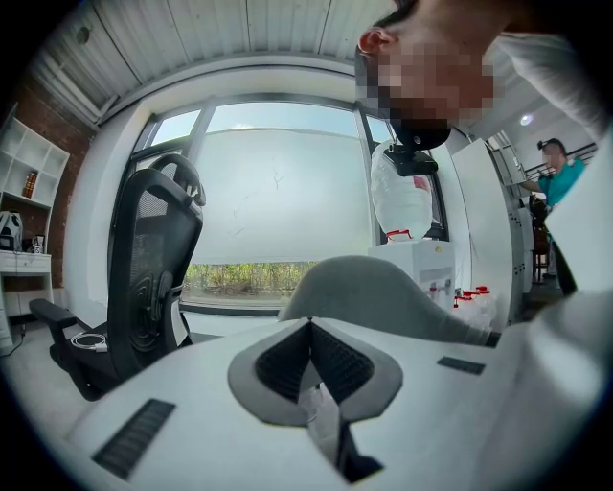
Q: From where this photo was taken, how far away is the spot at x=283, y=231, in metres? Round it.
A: 1.08 m.
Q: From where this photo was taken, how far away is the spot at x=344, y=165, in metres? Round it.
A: 1.18 m.
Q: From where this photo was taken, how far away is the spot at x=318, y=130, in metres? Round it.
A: 1.17 m.
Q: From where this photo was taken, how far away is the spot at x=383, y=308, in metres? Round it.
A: 0.30 m.
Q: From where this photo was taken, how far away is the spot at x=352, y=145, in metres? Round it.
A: 1.20 m.
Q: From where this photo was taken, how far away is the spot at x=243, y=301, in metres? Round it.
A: 1.05 m.
